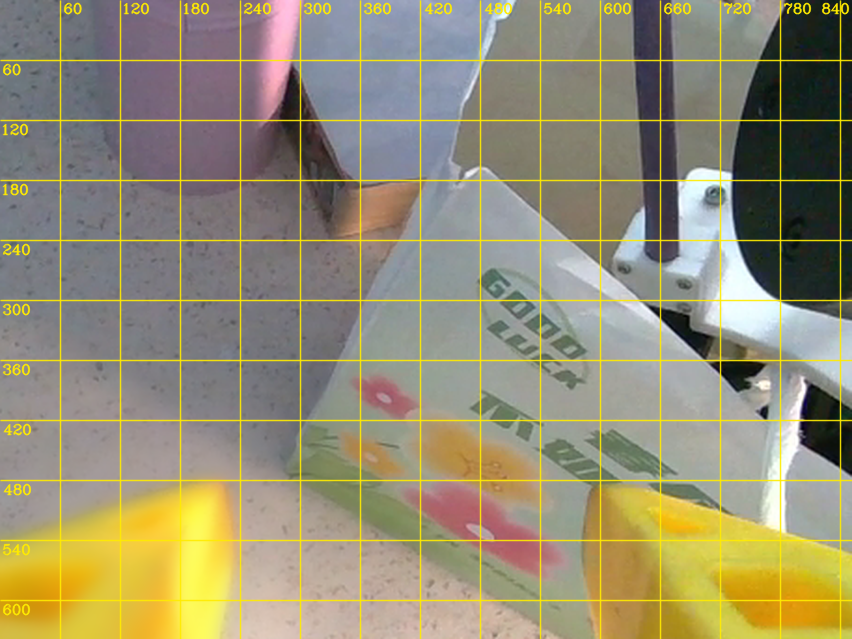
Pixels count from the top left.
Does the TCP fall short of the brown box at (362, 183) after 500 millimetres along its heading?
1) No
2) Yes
1
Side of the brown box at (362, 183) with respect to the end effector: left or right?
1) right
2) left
2
